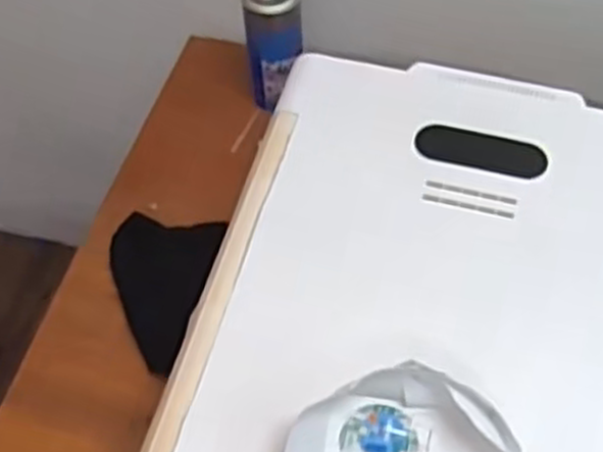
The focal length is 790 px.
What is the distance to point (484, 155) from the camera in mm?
732

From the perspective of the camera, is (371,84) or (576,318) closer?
(576,318)

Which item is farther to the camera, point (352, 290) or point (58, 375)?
point (58, 375)

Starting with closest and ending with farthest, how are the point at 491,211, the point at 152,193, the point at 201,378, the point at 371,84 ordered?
the point at 201,378
the point at 491,211
the point at 371,84
the point at 152,193

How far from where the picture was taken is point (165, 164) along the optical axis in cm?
96.4

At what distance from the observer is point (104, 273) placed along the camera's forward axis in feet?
2.845

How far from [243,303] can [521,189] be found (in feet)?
0.887

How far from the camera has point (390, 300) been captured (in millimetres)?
669

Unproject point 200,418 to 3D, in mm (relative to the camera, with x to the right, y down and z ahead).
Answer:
(-78, 151, 617)

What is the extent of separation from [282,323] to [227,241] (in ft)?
0.319

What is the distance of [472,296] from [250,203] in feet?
0.701

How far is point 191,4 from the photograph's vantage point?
2.045m

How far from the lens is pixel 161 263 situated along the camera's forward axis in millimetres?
874

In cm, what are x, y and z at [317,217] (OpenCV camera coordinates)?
(1.5, -0.6, 70.8)

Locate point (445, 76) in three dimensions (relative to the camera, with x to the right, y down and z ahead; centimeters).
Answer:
(14.2, -14.7, 78.6)

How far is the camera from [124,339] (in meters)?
0.845

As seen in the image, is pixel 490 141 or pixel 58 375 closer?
pixel 490 141

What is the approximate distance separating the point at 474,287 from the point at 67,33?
1529mm

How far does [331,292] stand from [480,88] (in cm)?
26.3

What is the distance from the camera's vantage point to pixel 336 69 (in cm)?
78.3

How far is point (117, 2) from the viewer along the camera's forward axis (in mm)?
1968

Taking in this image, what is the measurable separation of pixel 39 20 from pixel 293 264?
4.734 ft

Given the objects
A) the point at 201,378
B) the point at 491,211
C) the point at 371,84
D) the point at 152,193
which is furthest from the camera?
the point at 152,193
